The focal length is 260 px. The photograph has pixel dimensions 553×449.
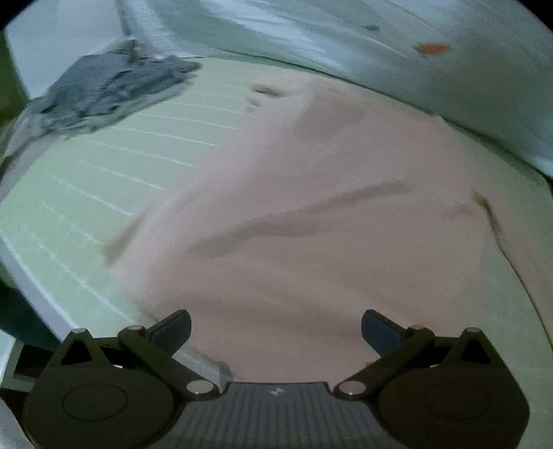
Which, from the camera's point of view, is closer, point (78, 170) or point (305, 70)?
point (78, 170)

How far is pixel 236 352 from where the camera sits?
0.193 meters

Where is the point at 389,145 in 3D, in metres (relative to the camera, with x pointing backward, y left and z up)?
(-0.348, -0.172, 0.157)

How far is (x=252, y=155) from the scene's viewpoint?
1.030 ft

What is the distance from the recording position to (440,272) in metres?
0.234

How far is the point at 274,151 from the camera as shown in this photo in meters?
0.319

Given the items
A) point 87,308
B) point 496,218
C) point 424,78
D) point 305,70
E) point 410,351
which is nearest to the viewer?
point 410,351

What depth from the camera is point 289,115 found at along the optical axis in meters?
0.374

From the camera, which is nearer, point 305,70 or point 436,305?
point 436,305

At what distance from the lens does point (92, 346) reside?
0.229 ft

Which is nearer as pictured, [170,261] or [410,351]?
[410,351]

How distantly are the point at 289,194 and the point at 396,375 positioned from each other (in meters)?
0.229

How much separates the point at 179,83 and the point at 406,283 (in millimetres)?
548

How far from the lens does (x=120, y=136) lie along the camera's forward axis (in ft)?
1.134

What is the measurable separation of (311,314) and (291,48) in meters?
0.563

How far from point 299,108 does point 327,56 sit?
207 mm

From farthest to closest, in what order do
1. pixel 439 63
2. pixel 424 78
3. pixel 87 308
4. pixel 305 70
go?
1. pixel 305 70
2. pixel 424 78
3. pixel 439 63
4. pixel 87 308

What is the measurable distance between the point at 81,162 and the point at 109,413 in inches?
16.83

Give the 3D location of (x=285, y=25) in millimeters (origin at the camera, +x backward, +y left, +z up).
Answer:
(-412, -18, 489)

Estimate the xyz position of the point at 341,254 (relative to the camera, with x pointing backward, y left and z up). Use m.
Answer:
(-0.237, -0.060, -0.006)

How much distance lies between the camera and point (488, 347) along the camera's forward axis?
0.064 metres

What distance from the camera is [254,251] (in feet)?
0.776

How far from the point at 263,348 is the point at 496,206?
41.5 centimetres
